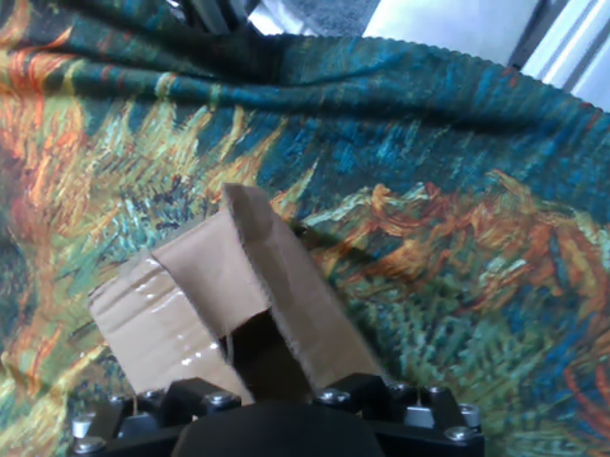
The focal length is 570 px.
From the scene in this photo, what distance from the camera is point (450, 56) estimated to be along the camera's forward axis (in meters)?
0.408

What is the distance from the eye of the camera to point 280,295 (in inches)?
11.28

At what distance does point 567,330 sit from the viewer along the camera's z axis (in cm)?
42.0

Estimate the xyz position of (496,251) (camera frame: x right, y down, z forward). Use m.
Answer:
(0.140, 0.017, 0.427)

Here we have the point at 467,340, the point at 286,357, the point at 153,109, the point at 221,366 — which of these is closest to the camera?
the point at 221,366

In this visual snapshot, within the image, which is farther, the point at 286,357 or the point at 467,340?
the point at 467,340

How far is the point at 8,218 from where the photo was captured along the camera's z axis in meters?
0.447

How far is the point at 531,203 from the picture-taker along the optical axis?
0.428 metres

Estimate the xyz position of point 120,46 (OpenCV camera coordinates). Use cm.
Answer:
(-14.9, -14.7, 45.8)

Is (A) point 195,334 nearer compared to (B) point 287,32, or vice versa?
(A) point 195,334

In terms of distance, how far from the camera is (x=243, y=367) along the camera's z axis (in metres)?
0.376

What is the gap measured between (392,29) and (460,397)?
0.274 meters

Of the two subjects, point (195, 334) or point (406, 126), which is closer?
point (195, 334)

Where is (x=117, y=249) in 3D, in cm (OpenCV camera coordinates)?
(-14.7, 1.6, 44.5)

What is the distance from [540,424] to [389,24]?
309 millimetres

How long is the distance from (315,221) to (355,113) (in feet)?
0.281

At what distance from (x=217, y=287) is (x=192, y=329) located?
0.026 m

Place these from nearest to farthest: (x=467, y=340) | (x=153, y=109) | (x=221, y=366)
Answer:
(x=221, y=366), (x=467, y=340), (x=153, y=109)

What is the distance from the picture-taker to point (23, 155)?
18.04 inches

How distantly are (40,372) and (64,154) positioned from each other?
0.561ft

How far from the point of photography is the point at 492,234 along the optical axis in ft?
1.405

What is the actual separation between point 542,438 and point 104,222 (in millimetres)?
359

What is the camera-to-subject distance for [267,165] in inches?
17.48
